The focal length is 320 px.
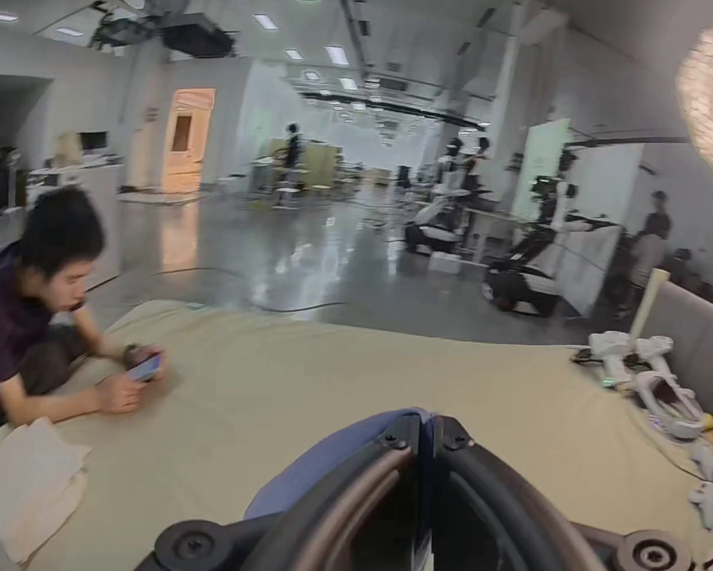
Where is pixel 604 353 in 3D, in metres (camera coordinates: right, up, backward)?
(0.822, -0.239, -0.850)

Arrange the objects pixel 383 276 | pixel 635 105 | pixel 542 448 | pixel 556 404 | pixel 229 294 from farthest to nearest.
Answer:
pixel 635 105, pixel 383 276, pixel 229 294, pixel 556 404, pixel 542 448

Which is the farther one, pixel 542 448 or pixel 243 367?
pixel 243 367

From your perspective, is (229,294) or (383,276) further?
(383,276)

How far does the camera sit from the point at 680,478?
40.4cm

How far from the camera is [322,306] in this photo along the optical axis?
2.335 metres

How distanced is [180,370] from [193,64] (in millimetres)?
7410

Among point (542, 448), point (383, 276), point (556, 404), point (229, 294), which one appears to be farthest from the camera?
point (383, 276)

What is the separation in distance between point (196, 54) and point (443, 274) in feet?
21.763

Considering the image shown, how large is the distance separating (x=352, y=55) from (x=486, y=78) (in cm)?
286.1

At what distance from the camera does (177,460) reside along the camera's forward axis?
490 millimetres

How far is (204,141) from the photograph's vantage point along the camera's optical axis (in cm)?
596.6

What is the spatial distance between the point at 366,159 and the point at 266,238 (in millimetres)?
3718

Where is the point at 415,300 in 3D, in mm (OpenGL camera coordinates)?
(487, -125, -2666)

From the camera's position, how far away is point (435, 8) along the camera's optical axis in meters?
4.759

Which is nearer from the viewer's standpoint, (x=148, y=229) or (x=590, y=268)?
(x=590, y=268)

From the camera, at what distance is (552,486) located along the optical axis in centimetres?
48.0

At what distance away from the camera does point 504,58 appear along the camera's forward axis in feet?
15.589

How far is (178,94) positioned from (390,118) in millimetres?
4681

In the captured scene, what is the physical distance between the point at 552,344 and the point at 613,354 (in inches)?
55.48

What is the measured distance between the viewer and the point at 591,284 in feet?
8.090

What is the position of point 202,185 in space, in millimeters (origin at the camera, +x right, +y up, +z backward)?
(-3292, 2012, -6194)

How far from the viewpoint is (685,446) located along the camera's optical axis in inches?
19.37
